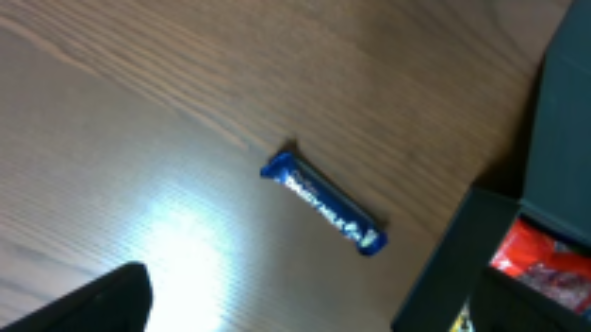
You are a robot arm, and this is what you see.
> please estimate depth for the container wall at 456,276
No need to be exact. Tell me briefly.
Maybe 32 cm.
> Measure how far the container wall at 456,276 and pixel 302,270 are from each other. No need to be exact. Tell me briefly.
Close to 15 cm.
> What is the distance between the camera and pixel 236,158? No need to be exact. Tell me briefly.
Approximately 36 cm.
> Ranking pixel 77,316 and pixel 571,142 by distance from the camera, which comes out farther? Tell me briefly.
I think pixel 571,142.
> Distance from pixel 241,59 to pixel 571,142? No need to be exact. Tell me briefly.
My estimate is 33 cm.
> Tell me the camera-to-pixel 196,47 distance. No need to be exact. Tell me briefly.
34 cm, roughly.
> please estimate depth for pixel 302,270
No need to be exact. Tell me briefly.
The depth is 38 cm.
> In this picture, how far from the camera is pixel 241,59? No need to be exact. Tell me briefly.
The camera is 35 cm from pixel 241,59.
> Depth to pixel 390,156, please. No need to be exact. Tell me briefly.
Its depth is about 36 cm.
